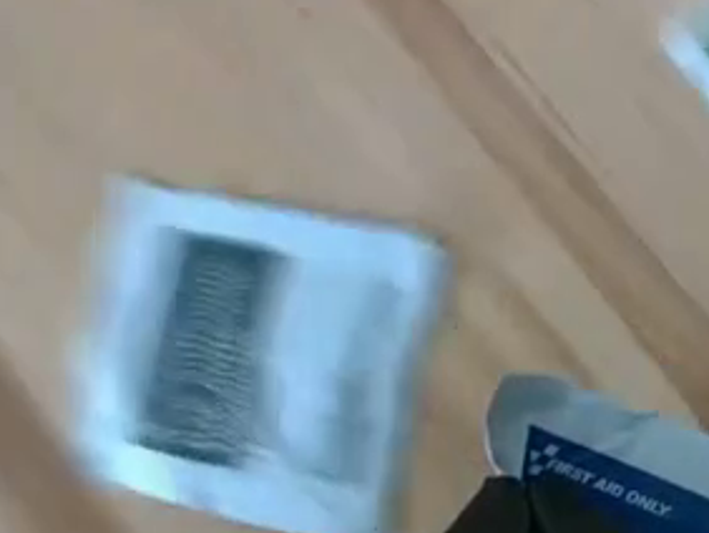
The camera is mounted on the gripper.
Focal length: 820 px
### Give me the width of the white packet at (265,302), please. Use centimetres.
Close to 5.7 cm.

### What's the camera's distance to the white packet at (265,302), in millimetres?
Looks like 135 mm.

